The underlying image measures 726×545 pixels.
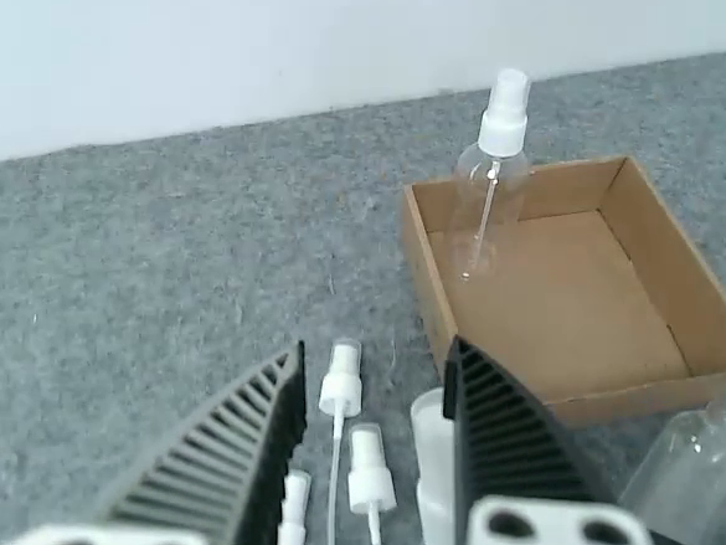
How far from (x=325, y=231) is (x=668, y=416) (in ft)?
0.719

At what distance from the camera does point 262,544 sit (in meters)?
0.088

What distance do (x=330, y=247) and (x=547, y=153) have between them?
178mm

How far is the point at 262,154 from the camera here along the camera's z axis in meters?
0.402

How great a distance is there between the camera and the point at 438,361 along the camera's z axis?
0.299 meters

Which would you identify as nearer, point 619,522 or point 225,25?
point 619,522

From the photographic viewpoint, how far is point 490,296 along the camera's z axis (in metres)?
0.338

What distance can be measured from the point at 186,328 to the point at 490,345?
0.574 ft

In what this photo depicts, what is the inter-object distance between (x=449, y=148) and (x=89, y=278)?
252mm

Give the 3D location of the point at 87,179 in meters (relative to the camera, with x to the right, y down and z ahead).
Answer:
(-0.191, -0.065, 0.392)

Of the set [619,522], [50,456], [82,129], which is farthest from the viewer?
[82,129]

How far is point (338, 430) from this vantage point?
0.288m

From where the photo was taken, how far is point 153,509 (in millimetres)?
80

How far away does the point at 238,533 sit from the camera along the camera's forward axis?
0.077 metres

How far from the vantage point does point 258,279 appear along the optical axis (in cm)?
33.9

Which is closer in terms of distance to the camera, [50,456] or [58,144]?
[50,456]

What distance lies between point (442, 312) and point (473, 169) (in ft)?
0.262

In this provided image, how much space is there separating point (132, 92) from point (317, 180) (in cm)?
14.8

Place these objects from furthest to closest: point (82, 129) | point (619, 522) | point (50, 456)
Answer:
1. point (82, 129)
2. point (50, 456)
3. point (619, 522)

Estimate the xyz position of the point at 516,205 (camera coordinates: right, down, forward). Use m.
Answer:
(0.087, -0.038, 0.317)

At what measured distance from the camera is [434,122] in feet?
1.366

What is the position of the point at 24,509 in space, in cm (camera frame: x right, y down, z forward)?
(-16.5, 11.6, 27.5)

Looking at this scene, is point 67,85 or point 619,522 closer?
point 619,522
